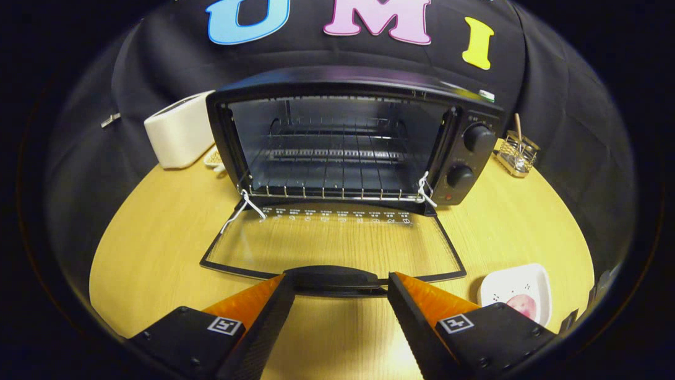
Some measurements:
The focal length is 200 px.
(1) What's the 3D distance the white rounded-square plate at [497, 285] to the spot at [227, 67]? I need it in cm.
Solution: 85.5 centimetres
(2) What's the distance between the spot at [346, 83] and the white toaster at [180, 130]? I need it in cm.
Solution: 37.5 centimetres
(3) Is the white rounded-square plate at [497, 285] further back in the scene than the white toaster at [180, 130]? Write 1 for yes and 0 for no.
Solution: 0
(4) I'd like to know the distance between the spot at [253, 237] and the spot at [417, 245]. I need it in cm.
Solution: 21.4 centimetres
